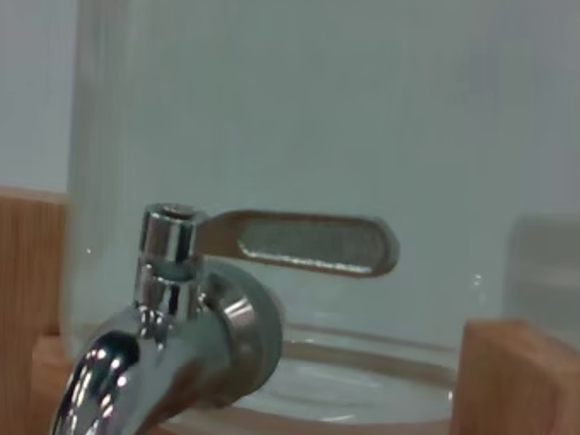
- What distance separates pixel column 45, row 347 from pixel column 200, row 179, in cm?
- They're about 9.8 cm apart.
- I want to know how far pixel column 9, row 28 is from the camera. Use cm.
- Around 66.2 cm.
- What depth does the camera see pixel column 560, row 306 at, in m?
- It's about 0.242 m away.
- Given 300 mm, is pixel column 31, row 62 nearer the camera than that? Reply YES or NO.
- NO
